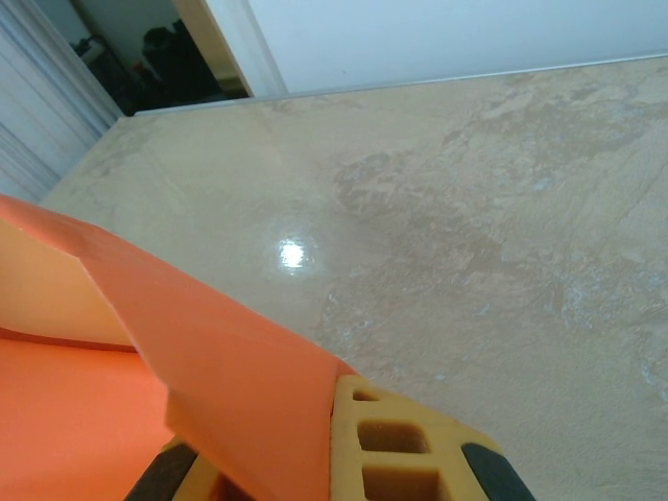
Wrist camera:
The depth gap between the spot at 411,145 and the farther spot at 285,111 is 122 millimetres.
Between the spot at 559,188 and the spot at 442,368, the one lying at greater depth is the spot at 559,188.
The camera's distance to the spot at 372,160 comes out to 393 millimetres.
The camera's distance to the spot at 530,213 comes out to 296 millimetres.
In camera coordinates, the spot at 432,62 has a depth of 504 millimetres.
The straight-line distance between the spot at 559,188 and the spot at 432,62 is 277 millimetres.
